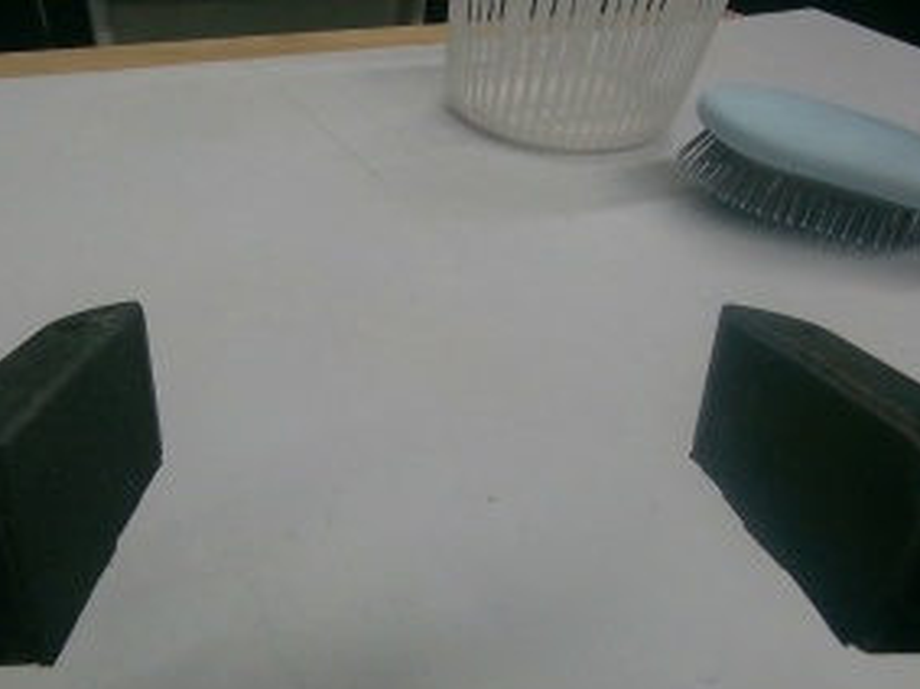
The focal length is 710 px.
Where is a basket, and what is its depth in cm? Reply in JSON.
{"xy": [570, 73], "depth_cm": 31.5}
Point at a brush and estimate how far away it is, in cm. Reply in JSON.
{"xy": [794, 157], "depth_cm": 29.1}
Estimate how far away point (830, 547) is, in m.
0.08
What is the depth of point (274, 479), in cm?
17.8
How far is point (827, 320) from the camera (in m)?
0.26
